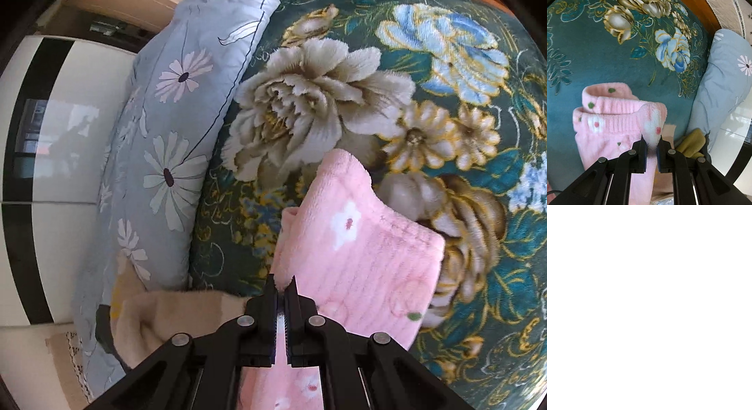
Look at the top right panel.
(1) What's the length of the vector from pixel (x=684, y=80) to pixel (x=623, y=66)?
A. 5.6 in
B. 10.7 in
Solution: B
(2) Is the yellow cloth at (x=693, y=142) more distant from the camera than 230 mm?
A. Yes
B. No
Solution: A
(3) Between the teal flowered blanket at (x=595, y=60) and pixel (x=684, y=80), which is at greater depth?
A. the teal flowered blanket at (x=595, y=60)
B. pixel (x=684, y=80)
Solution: B
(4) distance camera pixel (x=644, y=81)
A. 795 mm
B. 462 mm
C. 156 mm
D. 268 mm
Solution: D
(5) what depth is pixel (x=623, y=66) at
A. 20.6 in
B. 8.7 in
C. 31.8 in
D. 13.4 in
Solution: B
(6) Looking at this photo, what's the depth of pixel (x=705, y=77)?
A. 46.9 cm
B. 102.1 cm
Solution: A
